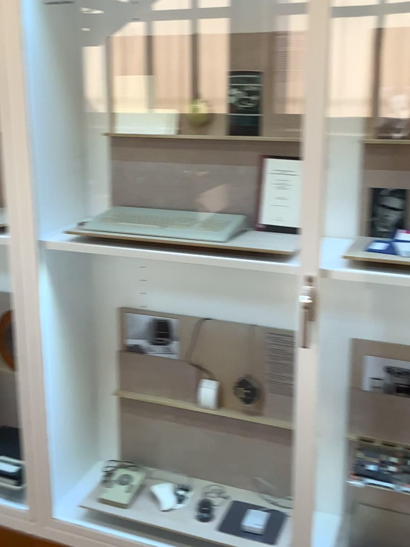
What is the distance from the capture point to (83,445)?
2524 mm

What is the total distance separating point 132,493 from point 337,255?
108cm

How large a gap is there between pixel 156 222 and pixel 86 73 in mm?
579

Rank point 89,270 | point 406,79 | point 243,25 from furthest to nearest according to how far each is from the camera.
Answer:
point 89,270 → point 243,25 → point 406,79

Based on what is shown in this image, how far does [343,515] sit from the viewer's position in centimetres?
224

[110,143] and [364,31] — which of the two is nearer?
[364,31]

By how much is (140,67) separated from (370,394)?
129 cm

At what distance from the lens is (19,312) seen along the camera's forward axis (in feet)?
6.71

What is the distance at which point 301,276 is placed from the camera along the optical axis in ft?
5.72

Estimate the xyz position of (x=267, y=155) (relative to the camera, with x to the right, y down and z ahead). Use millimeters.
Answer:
(195, -366, 1970)

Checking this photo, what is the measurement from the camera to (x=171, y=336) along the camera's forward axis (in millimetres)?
2303

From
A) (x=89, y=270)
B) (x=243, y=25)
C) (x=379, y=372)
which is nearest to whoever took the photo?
(x=243, y=25)

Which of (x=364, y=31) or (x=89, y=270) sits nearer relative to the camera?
(x=364, y=31)

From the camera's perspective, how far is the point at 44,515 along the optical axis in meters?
2.25

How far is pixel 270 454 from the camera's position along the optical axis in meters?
2.25

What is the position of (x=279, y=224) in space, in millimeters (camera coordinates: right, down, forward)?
(229, -149, 1959)

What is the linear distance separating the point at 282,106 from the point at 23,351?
44.4 inches

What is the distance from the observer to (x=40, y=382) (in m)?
2.13

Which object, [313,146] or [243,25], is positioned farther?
[243,25]

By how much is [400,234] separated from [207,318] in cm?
74

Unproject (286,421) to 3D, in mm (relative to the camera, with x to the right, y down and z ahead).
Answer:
(268, 487, 2171)

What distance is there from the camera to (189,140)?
6.69 ft

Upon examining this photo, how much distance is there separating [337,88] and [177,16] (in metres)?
0.56
